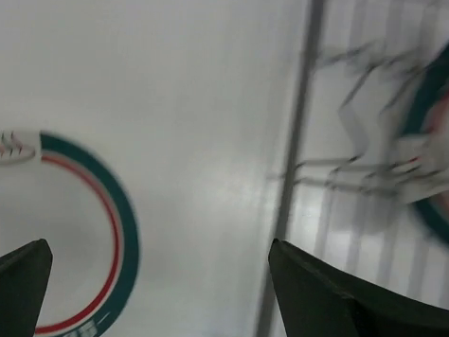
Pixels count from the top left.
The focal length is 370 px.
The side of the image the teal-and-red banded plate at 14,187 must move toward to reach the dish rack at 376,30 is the right.
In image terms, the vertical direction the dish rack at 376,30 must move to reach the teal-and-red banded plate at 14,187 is down.
